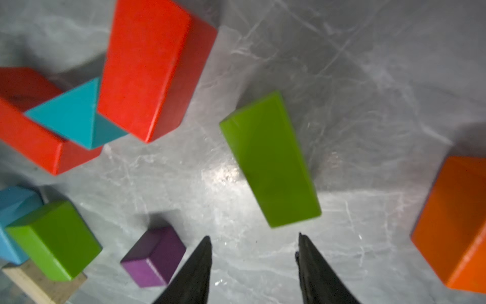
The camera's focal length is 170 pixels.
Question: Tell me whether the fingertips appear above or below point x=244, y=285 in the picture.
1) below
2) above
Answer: 2

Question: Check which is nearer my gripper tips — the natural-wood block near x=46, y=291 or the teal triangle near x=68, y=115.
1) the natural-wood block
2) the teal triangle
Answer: 2

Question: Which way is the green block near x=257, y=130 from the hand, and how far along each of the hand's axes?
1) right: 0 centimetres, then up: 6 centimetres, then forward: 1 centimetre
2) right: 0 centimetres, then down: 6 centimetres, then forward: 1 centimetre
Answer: 1

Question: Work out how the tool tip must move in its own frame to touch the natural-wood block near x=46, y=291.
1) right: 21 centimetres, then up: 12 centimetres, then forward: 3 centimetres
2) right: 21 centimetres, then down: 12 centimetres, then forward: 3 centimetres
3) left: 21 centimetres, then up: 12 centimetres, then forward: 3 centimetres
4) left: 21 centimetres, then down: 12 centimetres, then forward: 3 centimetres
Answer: 4

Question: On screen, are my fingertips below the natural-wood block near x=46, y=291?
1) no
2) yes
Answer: 1

